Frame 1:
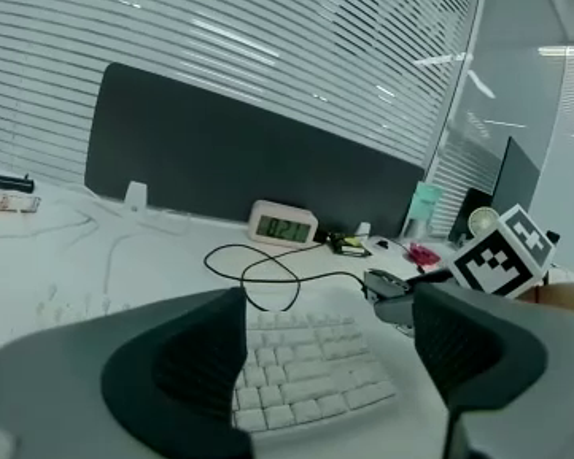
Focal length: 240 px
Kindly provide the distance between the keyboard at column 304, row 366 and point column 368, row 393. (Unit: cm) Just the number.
6.9
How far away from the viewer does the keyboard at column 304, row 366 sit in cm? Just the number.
23.5
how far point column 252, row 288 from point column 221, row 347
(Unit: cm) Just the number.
29.7
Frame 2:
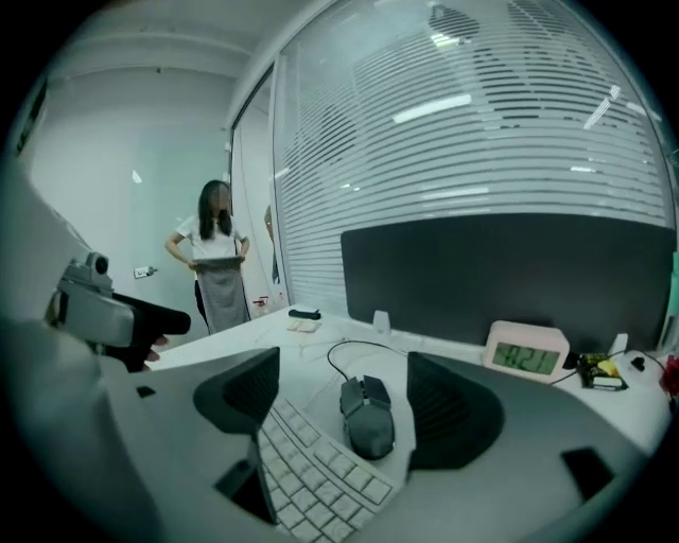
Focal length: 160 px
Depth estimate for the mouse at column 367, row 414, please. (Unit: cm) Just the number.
14.0
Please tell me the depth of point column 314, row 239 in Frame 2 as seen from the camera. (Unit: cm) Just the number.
55.4
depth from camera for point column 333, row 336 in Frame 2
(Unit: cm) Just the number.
37.9
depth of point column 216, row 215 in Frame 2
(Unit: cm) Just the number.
94.4
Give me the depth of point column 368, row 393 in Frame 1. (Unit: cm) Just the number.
22.0
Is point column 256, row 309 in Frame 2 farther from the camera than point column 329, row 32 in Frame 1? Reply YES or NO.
YES
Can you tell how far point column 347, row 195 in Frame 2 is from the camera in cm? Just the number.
43.6
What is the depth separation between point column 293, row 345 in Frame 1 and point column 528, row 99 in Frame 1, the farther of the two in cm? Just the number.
48.0
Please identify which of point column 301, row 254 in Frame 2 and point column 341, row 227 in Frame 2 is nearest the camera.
point column 341, row 227 in Frame 2
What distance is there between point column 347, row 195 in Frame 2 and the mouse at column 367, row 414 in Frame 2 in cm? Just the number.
48.1
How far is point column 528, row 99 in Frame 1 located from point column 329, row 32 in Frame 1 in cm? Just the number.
123.1
